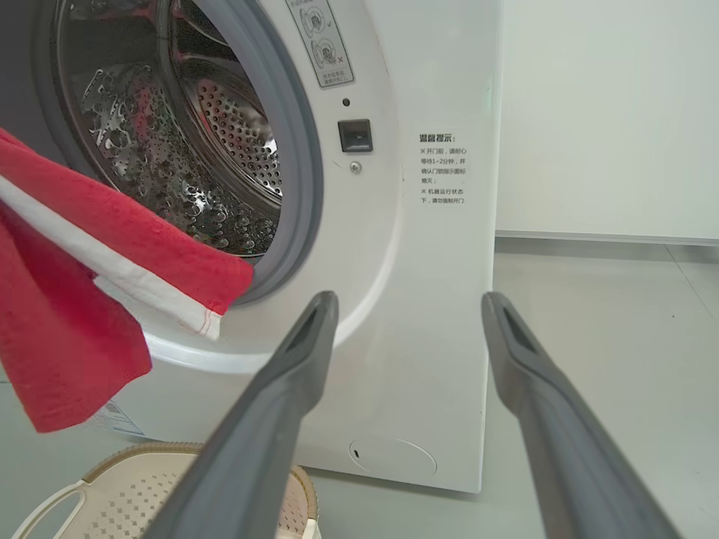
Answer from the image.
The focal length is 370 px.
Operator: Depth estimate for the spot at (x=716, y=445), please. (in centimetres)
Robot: approx. 44.0 cm
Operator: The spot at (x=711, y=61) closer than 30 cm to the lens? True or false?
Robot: false
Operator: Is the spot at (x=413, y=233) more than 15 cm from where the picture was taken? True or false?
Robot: true
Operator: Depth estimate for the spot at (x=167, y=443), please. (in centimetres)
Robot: approx. 42.5 cm
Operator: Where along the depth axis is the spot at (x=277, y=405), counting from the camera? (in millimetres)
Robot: approx. 69 mm
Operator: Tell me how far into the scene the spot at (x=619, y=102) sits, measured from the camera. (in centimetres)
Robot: approx. 62.3 cm
